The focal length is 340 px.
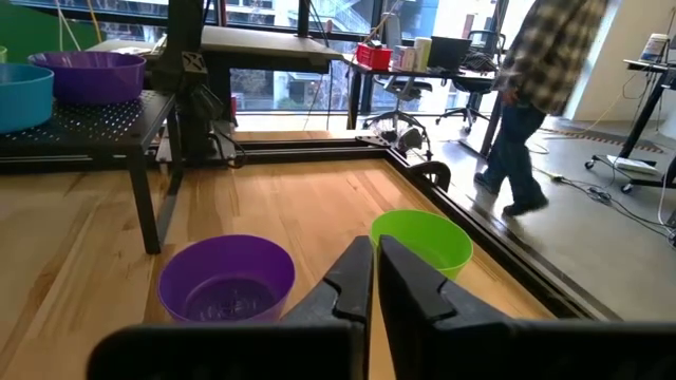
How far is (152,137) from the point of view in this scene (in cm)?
35.9

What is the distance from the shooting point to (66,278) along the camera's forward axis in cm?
34.2

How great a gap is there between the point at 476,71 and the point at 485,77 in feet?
0.542

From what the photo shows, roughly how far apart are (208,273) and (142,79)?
0.274m

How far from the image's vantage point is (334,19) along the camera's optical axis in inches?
131.62

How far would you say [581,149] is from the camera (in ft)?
12.538

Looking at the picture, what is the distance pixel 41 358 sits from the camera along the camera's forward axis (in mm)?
268

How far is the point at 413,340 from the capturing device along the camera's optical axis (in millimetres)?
68

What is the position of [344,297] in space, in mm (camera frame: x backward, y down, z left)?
(-66, 21, 0)

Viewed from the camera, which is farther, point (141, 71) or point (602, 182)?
point (602, 182)

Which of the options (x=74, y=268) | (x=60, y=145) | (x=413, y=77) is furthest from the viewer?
(x=413, y=77)

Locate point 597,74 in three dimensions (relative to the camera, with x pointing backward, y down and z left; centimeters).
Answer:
(-457.9, -157.8, -343.2)

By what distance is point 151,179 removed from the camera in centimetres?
53.6

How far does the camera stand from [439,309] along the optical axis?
6.2 centimetres

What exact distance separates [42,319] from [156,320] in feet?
0.313

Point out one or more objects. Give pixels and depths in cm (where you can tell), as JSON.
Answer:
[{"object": "person", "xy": [539, 95]}, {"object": "purple bowl", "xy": [225, 280], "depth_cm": 35.9}]

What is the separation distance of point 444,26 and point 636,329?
165.66 inches

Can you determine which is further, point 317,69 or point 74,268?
point 317,69
